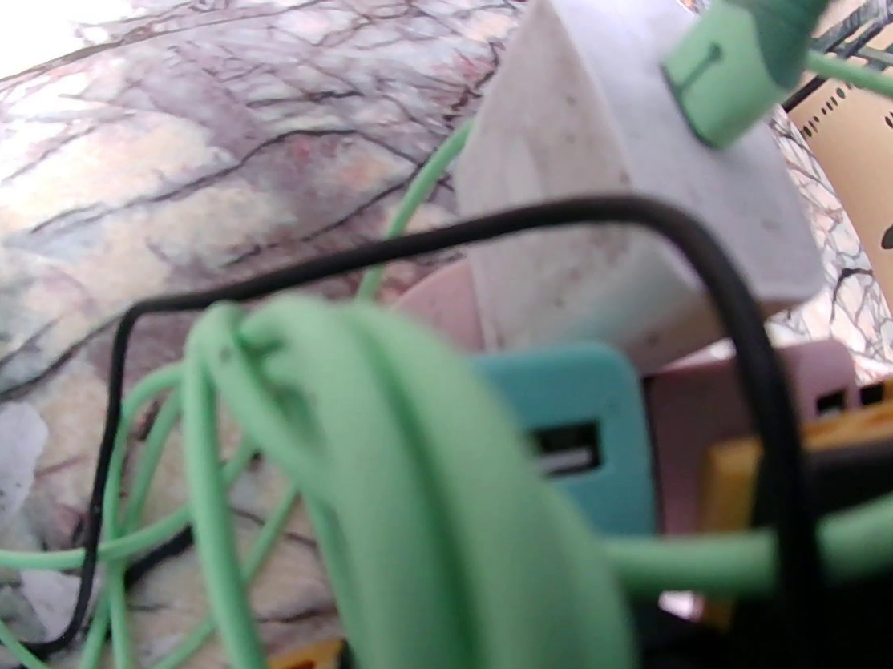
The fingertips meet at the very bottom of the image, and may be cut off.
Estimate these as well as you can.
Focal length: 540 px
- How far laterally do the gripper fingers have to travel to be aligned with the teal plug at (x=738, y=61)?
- 4.0 cm to the right.
